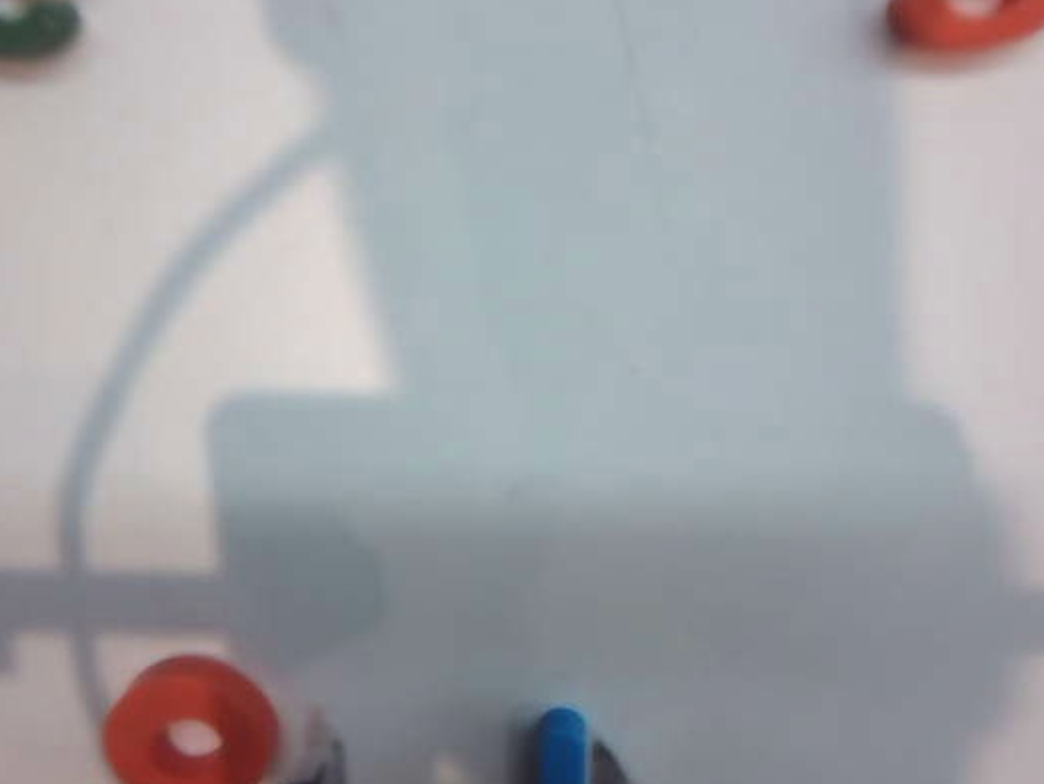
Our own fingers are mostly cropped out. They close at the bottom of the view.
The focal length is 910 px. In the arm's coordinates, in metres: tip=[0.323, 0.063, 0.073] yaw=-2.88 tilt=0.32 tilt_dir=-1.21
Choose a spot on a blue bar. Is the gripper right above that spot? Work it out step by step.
Blue bar: pixel (563, 729)
Where the gripper would land: (498, 597)
Error right in the image: about 0.010 m
Error up in the image: about -0.020 m
Image right, in the arm's axes = (cos(yaw), sin(yaw)) = (cos(-2.88), sin(-2.88)) = (-0.966, -0.259)
Image up, in the arm's axes = (-sin(yaw), cos(yaw)) = (0.259, -0.966)
Move = error right * image right + error up * image up = 0.010 * (-0.966, -0.259) + (-0.020) * (0.259, -0.966) = (-0.015, 0.017) m
Goal = tip + move = (0.323, 0.063) + (-0.015, 0.017) = (0.308, 0.080) m
Distance to move = sqrt((-0.015)^2 + 0.017^2) = 0.023 m
Lined up (within 0.02 m)? 0.023 >= 0.02, so no
